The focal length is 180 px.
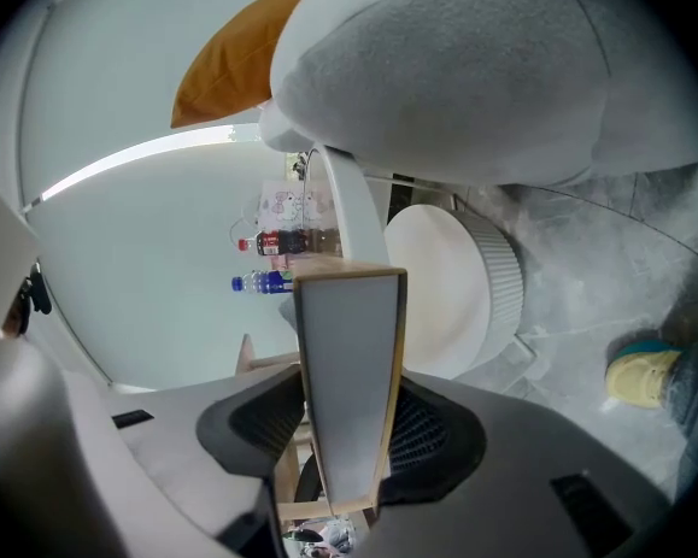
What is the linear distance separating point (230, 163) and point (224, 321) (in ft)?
2.808

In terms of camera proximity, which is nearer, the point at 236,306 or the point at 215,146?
the point at 215,146

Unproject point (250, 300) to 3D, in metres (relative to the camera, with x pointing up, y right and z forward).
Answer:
(-0.123, -0.554, 0.945)

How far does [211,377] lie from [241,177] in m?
1.382

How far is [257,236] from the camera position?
1.257ft

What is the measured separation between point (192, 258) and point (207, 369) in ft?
2.797

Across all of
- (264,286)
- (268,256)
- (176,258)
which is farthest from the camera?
(176,258)

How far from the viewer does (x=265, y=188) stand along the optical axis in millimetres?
734

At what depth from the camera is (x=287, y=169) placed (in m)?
0.760

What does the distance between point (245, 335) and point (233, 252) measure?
0.410m

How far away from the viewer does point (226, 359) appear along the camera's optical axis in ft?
3.465

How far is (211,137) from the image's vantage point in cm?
56.0

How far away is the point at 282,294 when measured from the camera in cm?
99.6

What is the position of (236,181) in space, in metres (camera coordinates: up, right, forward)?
(0.449, -0.508, 0.695)

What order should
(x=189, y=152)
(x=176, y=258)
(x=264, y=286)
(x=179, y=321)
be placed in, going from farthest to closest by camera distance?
1. (x=179, y=321)
2. (x=176, y=258)
3. (x=189, y=152)
4. (x=264, y=286)

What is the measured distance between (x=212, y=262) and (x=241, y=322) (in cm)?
40.0

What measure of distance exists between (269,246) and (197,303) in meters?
0.842

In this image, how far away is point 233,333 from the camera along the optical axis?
0.994m

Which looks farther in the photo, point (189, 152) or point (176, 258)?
point (176, 258)

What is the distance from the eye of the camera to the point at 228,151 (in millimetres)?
627

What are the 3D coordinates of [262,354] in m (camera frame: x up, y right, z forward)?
(-0.524, -0.592, 1.129)

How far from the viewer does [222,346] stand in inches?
39.62
